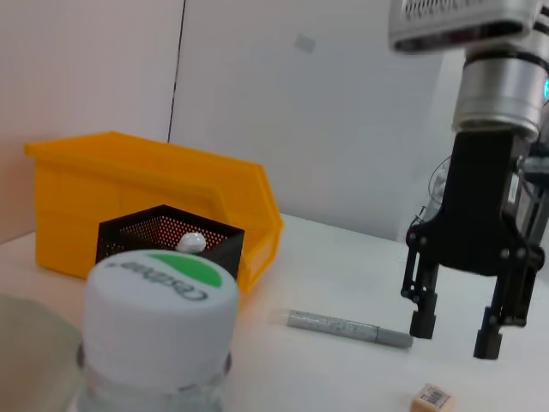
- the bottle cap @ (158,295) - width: 1.2 inches
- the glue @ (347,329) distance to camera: 18.4 inches
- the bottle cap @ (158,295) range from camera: 4.0 inches
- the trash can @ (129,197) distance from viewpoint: 17.8 inches
